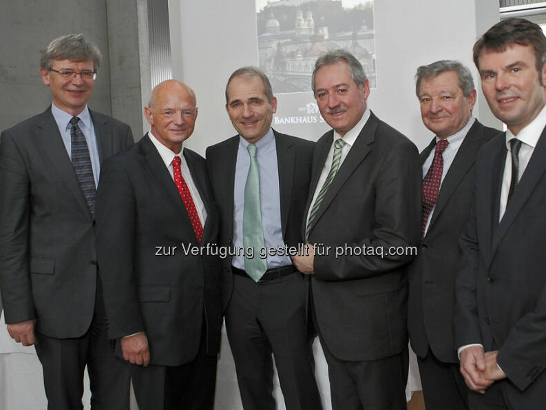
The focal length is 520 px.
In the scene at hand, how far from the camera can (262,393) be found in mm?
2404

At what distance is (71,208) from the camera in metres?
2.34

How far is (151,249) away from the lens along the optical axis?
2.18m

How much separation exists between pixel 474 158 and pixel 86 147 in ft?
5.63

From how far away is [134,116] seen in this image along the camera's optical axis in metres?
5.92

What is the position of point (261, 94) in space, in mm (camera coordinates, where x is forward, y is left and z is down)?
(2355, 49, -502)

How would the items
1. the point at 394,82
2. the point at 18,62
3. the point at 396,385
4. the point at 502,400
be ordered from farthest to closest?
the point at 18,62 → the point at 394,82 → the point at 396,385 → the point at 502,400

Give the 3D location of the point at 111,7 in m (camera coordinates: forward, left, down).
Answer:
(5.88, 1.82, -2.23)

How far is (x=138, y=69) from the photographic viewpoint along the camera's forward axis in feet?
19.4

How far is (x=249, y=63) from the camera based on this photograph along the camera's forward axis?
431 centimetres

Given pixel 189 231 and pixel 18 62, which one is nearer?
pixel 189 231

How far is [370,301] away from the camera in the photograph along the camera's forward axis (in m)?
2.07

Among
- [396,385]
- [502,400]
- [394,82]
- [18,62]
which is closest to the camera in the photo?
[502,400]

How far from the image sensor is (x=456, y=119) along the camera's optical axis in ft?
7.08

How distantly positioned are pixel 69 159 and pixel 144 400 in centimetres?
111

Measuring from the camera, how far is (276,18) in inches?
164

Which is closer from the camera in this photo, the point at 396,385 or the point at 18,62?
the point at 396,385

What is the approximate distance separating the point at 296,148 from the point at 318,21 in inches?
79.4

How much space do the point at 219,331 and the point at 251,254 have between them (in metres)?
0.39

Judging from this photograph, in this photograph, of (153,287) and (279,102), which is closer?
(153,287)

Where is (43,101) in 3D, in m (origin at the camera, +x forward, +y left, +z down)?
(5.07, 2.21, -1.00)

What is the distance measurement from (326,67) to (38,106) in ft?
12.4

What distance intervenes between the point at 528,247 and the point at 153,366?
1555mm
